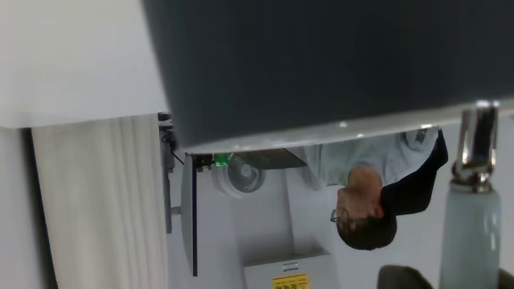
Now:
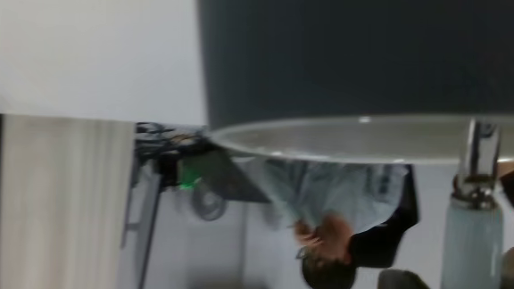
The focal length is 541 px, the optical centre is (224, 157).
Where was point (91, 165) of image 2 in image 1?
[122, 161]
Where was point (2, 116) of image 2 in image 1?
[29, 130]
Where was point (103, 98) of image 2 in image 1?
[118, 97]
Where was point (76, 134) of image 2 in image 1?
[102, 134]
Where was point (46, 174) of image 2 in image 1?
[82, 177]
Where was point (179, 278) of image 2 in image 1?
[231, 252]
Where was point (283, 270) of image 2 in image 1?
[331, 227]
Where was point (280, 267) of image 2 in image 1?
[328, 224]
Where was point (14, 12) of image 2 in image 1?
[17, 37]
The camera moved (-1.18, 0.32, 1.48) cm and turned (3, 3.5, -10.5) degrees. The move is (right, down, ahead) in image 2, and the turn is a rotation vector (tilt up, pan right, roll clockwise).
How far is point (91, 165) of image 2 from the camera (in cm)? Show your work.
Same point in image 1: (122, 161)
Lens distortion: small
Without the rotation = (122, 161) rotated by (-3, -3.5, 10.5) degrees = (86, 167)
Parallax in x = 86 - 91 = -5 px, too small to triangulate
Estimated depth ≈ 79.3 cm
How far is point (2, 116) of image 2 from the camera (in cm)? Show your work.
Same point in image 1: (29, 130)
Lens distortion: small
Without the rotation = (29, 130) rotated by (-3, -3.5, 10.5) degrees = (-3, 119)
Parallax in x = -3 - 2 = -5 px, too small to triangulate
Estimated depth ≈ 75.1 cm
